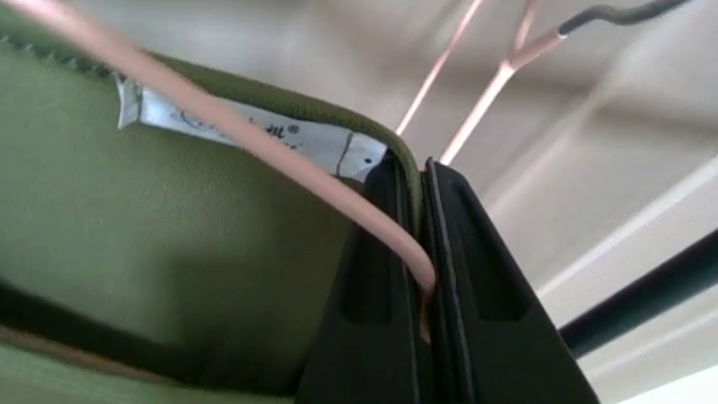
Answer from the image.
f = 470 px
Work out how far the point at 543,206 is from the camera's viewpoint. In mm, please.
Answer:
492 mm from the camera.
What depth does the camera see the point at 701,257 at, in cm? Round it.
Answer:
It's about 18 cm away.
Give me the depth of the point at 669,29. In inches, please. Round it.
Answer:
Depth: 13 in.
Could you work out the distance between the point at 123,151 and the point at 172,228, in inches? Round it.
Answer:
approx 1 in
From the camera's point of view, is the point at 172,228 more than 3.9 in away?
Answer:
Yes.
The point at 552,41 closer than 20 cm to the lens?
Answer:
No.
